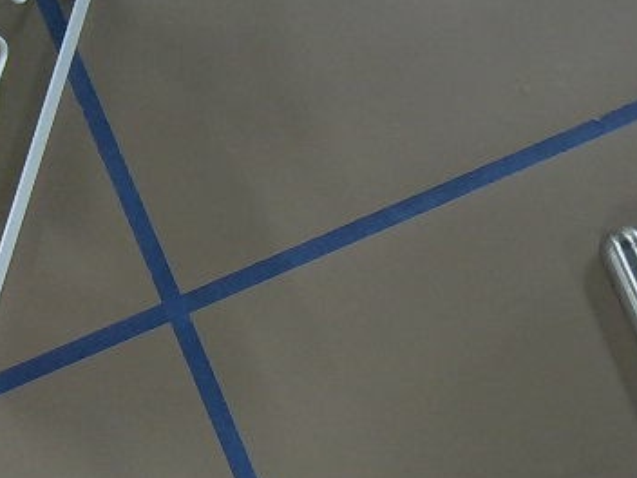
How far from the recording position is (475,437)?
0.404 metres

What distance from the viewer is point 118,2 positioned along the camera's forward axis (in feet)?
1.457

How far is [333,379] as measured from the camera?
410 mm

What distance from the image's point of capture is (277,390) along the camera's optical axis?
41.0cm

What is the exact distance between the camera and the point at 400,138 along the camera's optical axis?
0.430 meters

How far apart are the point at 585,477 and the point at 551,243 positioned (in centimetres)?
11.7

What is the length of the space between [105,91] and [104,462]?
0.184 meters

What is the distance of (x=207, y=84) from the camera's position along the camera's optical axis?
43.6 cm

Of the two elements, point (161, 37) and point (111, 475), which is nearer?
point (111, 475)

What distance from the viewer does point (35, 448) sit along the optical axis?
0.408 metres

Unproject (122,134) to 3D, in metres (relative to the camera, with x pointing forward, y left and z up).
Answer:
(0.433, 0.098, 0.052)

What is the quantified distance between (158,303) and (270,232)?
0.213 feet

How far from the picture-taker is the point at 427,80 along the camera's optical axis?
1.426ft

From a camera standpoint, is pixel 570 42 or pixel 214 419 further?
pixel 570 42

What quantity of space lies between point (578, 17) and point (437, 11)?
74 mm

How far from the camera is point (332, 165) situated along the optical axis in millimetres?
428

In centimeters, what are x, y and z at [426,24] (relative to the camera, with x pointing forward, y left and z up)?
(44.0, -5.6, 11.1)

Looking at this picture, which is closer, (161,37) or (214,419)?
(214,419)

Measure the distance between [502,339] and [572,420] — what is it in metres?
0.053

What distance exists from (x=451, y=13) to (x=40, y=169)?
0.732 ft

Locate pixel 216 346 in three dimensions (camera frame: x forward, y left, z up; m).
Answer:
(0.414, 0.050, -0.053)
